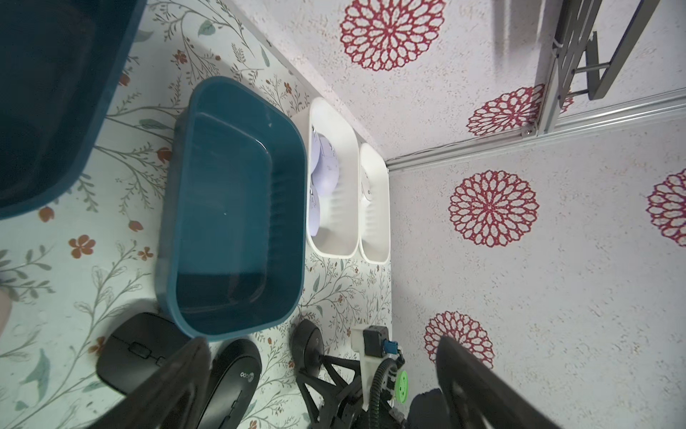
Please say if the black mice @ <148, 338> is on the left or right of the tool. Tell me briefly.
Left!
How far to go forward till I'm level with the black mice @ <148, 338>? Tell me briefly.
3.1 in in the pointing direction.
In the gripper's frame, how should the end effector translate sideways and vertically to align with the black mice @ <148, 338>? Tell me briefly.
Shift 6.1 in to the left and 3.9 in down.
